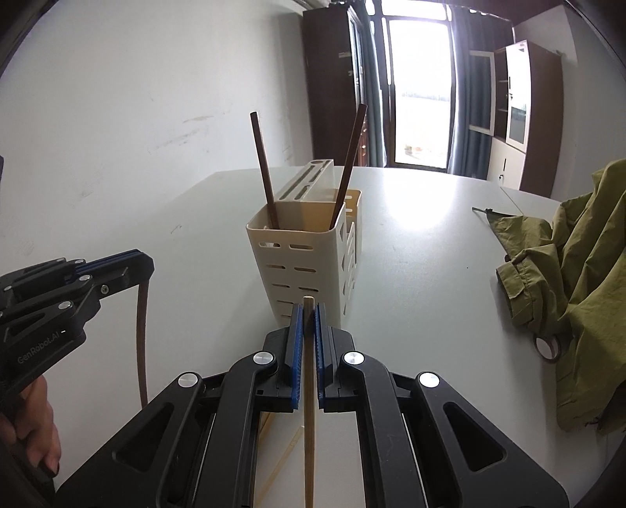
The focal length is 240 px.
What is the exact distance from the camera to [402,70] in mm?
2271

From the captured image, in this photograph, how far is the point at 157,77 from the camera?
596 mm

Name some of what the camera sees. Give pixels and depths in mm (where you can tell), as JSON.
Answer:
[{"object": "tape roll", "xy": [548, 346]}, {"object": "olive-green jacket", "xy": [579, 281]}, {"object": "light wooden chopstick", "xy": [309, 430], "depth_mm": 96}, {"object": "cream slotted utensil holder", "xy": [309, 270], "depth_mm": 201}]

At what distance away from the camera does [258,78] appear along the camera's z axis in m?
1.201

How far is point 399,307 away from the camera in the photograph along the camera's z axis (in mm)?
316

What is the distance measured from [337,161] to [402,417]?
2.434m

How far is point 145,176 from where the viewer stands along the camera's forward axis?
708 millimetres

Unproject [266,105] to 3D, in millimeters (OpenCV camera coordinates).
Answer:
(-305, -998, 1349)

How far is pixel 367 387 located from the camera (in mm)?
63

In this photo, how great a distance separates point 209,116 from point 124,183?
21.64 inches

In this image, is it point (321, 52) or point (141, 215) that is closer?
point (141, 215)

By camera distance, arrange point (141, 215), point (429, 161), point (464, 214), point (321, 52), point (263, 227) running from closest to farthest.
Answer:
point (263, 227), point (464, 214), point (141, 215), point (321, 52), point (429, 161)

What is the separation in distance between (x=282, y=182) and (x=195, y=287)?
19.01 inches

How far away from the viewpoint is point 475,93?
73.62 inches

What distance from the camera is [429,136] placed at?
8.821 ft

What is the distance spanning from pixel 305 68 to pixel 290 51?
323 millimetres

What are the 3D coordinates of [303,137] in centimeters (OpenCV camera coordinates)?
(-8.4, -105.6, 196.0)

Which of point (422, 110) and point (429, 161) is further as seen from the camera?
point (429, 161)
